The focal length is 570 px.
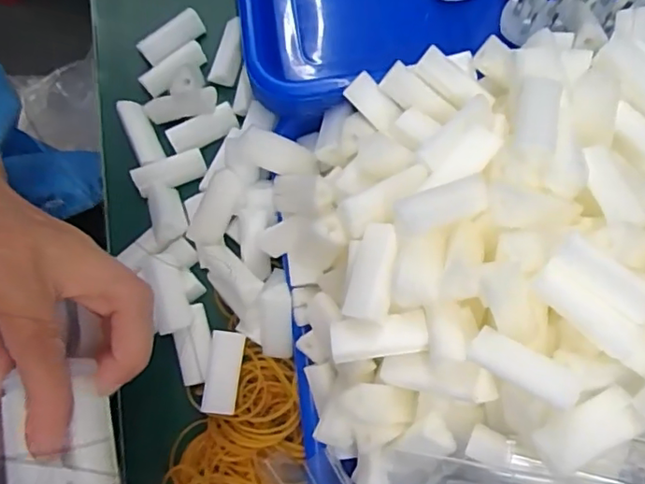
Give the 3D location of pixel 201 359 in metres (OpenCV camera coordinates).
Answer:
(-0.071, 0.069, 0.336)

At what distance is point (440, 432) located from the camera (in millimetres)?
266

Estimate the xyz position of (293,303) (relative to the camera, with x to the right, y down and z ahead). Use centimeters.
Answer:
(-1.6, 3.4, 31.5)

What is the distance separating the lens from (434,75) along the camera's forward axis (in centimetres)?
30.1

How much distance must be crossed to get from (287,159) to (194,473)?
0.18 metres

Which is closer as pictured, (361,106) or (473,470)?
(473,470)

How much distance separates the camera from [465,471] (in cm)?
27.1

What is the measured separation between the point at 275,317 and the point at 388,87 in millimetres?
140

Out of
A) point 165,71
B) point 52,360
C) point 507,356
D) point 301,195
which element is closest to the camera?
point 52,360

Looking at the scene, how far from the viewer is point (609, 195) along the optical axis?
0.26 m

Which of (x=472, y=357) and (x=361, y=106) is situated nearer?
(x=472, y=357)

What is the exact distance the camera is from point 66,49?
1.16 metres

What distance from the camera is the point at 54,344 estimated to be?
21.8cm

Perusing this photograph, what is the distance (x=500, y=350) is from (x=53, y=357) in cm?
17.8

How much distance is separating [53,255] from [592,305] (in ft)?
0.73

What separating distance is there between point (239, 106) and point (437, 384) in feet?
0.72

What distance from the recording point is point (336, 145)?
0.31 meters

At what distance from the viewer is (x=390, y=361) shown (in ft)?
0.90

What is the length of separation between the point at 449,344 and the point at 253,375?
5.35 inches

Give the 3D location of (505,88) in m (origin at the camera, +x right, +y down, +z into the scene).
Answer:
(0.098, -0.083, 0.307)

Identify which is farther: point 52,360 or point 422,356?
point 422,356

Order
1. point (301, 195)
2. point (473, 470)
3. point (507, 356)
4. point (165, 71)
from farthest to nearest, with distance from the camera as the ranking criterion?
point (165, 71) → point (301, 195) → point (473, 470) → point (507, 356)

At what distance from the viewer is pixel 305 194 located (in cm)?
30.3
